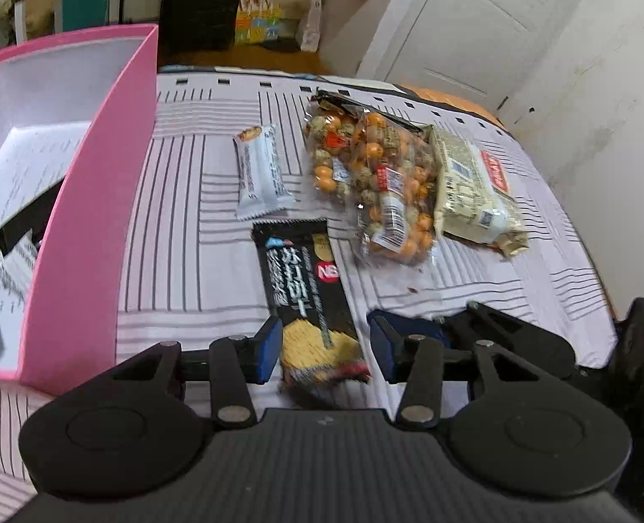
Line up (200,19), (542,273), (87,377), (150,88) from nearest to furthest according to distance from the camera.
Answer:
(87,377), (150,88), (542,273), (200,19)

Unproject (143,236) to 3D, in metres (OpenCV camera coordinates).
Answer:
(-0.135, -0.018, 0.209)

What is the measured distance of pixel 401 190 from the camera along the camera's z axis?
239mm

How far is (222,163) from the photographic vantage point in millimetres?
266

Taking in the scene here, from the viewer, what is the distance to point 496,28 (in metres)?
0.990

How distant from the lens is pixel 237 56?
121.7 centimetres

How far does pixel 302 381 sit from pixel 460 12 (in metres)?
1.488

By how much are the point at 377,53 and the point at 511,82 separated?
87.5 centimetres

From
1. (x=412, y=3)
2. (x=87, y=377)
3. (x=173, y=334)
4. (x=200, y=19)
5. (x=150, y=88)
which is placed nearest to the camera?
(x=87, y=377)

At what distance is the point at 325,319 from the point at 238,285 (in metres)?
0.065

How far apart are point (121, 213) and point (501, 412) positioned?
0.762 ft

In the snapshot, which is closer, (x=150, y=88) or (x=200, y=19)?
(x=150, y=88)

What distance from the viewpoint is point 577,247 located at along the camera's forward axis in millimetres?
403

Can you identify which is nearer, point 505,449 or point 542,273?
point 505,449

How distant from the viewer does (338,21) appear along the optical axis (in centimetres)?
121.1

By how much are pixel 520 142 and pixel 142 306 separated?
194.5 centimetres

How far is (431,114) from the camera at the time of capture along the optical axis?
1.450 feet

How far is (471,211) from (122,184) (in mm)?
291

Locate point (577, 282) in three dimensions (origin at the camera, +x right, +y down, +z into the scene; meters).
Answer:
(0.377, 0.035, 0.348)

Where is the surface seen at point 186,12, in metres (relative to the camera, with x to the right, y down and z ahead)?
(-0.596, -1.076, 0.940)

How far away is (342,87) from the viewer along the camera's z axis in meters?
0.409

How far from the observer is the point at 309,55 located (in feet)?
4.672

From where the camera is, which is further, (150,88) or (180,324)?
(150,88)
